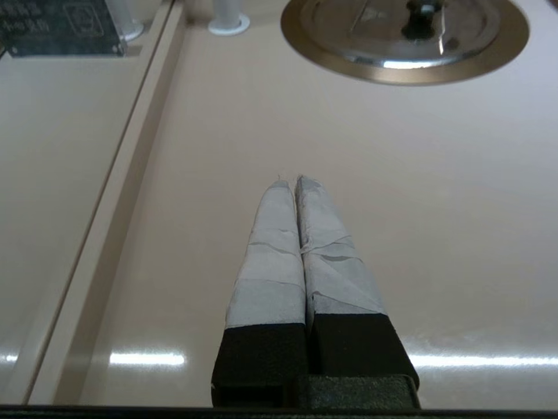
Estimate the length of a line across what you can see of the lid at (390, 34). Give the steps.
Physical span ~ 22.3 cm
Endpoints: (307, 34), (497, 34)
Span in pixels = 497 - 307 = 190 px
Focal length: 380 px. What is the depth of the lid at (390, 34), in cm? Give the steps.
Depth = focal length * physical span / span in pixels = 380 * 22.3 / 190 = 44.6 cm
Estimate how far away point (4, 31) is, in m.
0.465
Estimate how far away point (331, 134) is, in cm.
35.9
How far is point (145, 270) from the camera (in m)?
0.278
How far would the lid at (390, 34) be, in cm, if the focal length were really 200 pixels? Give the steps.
Depth = focal length * physical span / span in pixels = 200 * 22.3 / 190 = 23.5 cm
